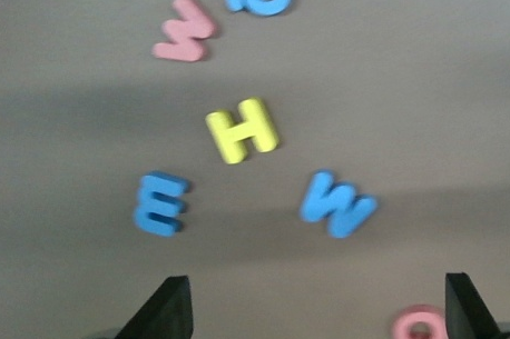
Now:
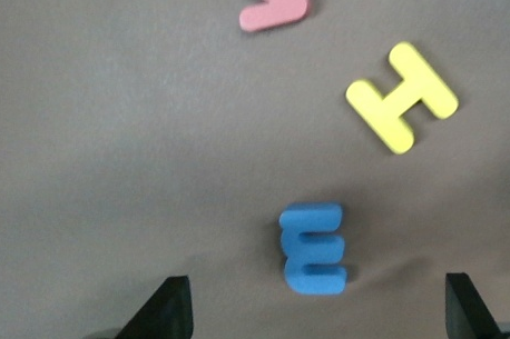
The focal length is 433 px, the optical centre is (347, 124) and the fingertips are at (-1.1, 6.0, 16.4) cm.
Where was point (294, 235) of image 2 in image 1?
[148, 192]
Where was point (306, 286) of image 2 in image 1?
[146, 225]
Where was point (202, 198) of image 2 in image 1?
[99, 146]
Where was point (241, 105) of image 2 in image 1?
[139, 98]
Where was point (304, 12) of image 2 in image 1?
[196, 59]
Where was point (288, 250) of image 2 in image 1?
[140, 200]
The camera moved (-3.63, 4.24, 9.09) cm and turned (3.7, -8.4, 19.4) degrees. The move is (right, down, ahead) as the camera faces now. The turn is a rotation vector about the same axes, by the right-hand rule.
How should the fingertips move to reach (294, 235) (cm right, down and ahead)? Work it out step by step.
Match in image 1: (148, 192)
Lens distortion: small
Without the rotation = (148, 192) rotated by (-3.7, 8.4, -19.4) degrees = (253, 267)
Shift in x = 253 - 294 = -41 px
Pixels from centre = 253 - 347 = -94 px
Depth = (focal length * move right - pixels from centre * move ahead) / shift = (433 * (-3.63) - (-94) * 9.09) / (-41) = (-1571.79 - (-854.46)) / (-41) = -717.33 / (-41) = 17.5 cm
Right of the camera = (x - centre x) * depth / focal length = (294 - 347) * 17.5 / 433 = -2.1 cm
Down from the camera = (y - centre y) * depth / focal length = (235 - 124) * 17.5 / 433 = 4.5 cm
Offset = (right, down, depth) - fingertips = (-2.1, 4.5, 17.5) - (-1.1, 6.0, 16.4) = (-1.0, -1.5, 1.1) cm
Between the fingers? maybe
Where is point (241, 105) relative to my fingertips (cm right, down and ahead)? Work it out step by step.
Match in image 1: (139, 98)
Lens distortion: small
Without the rotation = (139, 98) rotated by (-3.7, 8.4, -19.4) degrees = (218, 183)
Shift in y = 183 - 105 = 78 px
Pixels from centre = 183 - 124 = 59 px
Depth = (focal length * move down - pixels from centre * move ahead) / shift = (433 * 4.24 - 59 * 9.09) / 78 = (1835.92 - 536.31) / 78 = 1299.61 / 78 = 16.7 cm
Right of the camera = (x - centre x) * depth / focal length = (241 - 347) * 16.7 / 433 = -4.1 cm
Down from the camera = (y - centre y) * depth / focal length = (105 - 124) * 16.7 / 433 = -0.7 cm
Offset = (right, down, depth) - fingertips = (-4.1, -0.7, 16.7) - (-1.1, 6.0, 16.4) = (-3.0, -6.7, 0.3) cm
Between the fingers? no
